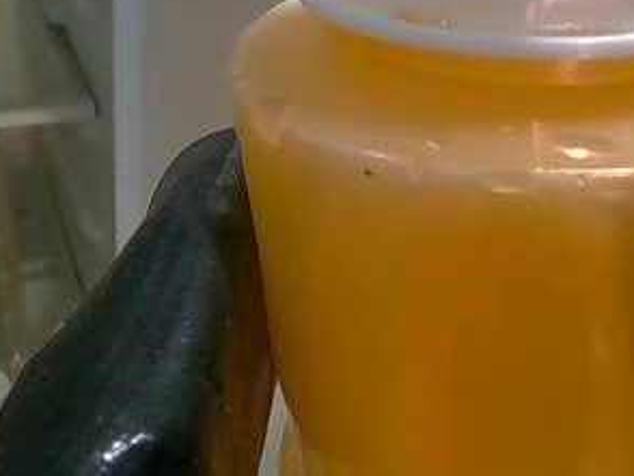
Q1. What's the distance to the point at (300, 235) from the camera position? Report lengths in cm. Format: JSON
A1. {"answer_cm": 6.4}

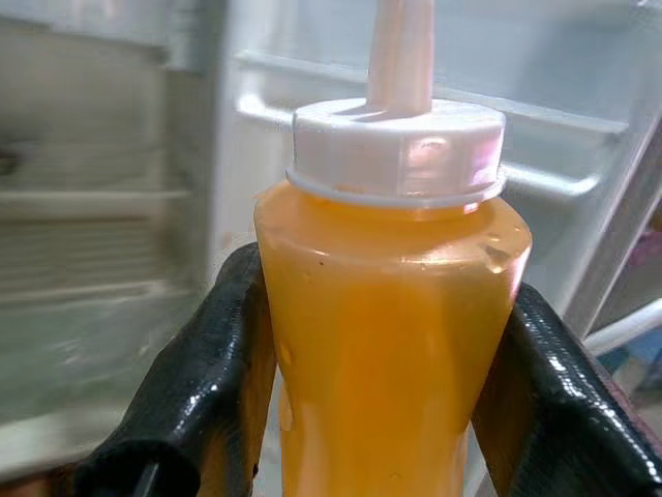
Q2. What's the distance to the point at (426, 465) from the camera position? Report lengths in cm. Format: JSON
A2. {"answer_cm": 7.4}

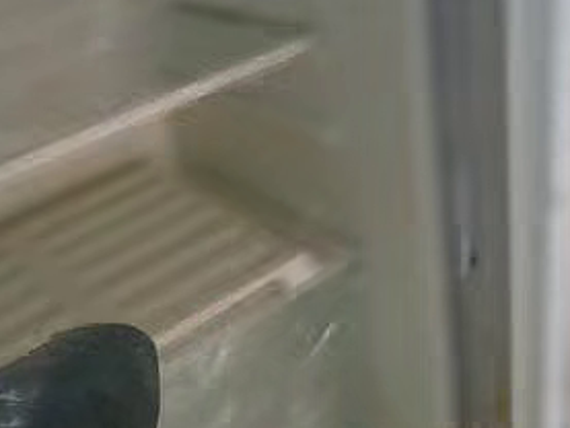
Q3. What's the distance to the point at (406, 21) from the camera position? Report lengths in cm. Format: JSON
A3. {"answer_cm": 51.0}

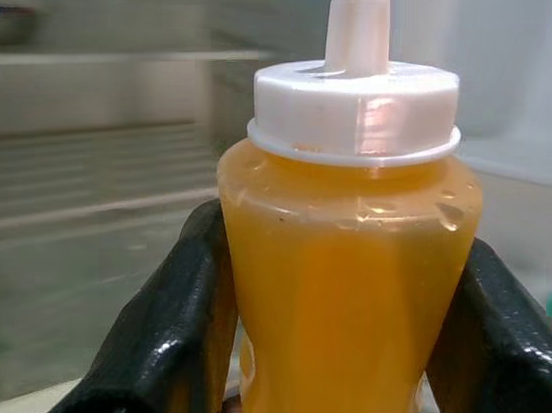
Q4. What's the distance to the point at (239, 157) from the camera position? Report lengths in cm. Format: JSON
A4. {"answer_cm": 7.1}

